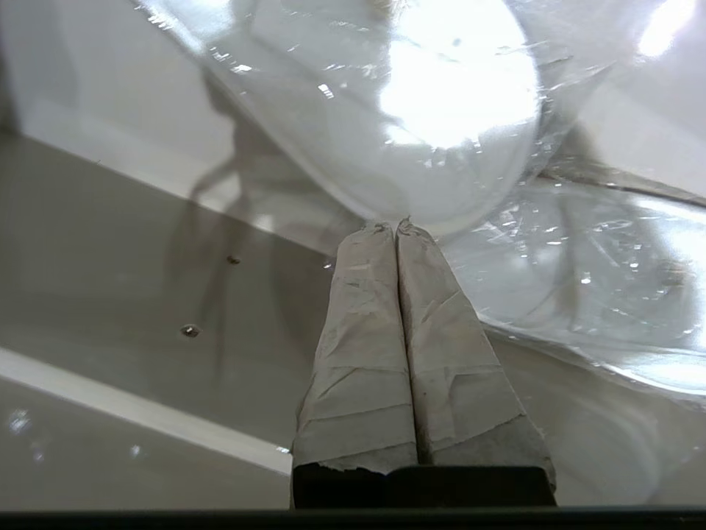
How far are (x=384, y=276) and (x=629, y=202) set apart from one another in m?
0.20

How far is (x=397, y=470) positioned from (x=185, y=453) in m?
0.14

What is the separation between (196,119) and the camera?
0.25 meters

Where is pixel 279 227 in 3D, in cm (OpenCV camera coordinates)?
(-4.4, -2.2, 28.3)

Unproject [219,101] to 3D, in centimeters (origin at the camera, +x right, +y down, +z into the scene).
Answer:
(-7.0, -8.6, 24.7)

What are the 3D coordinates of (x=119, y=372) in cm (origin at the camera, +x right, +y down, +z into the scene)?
(-9.2, 4.3, 18.5)

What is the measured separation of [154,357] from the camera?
0.642ft

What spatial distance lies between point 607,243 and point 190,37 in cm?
22.1

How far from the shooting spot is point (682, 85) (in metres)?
0.23

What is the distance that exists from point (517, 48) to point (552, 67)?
51 millimetres

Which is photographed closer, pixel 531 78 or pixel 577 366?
pixel 531 78

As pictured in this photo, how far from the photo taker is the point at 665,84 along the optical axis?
9.07 inches

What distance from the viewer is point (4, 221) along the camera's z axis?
0.22 metres

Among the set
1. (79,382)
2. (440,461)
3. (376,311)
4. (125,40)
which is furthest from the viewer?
(125,40)

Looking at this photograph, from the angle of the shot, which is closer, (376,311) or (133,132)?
(376,311)

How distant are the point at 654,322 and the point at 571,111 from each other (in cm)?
12.4

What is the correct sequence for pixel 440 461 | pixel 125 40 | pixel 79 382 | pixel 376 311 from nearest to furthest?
pixel 440 461, pixel 376 311, pixel 79 382, pixel 125 40

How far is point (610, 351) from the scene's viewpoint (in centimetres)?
27.2

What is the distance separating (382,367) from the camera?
0.08m

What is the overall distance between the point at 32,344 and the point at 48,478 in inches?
2.10

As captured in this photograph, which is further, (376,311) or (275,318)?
(275,318)

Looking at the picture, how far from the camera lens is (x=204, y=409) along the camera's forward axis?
0.613 feet

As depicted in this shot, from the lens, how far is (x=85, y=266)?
8.54 inches
